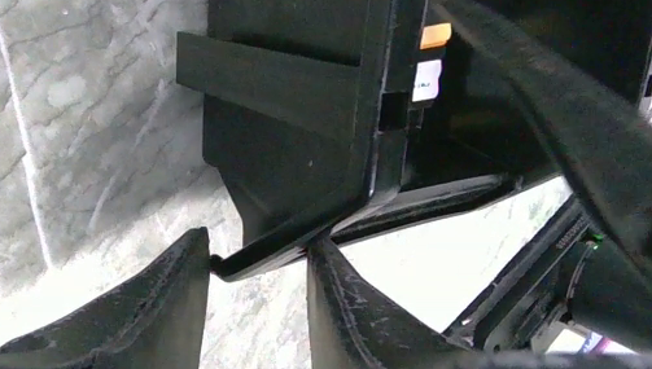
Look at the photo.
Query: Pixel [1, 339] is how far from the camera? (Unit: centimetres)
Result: about 14.3 cm
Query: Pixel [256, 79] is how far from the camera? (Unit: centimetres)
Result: about 12.5 cm
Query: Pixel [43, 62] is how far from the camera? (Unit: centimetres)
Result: about 13.0 cm
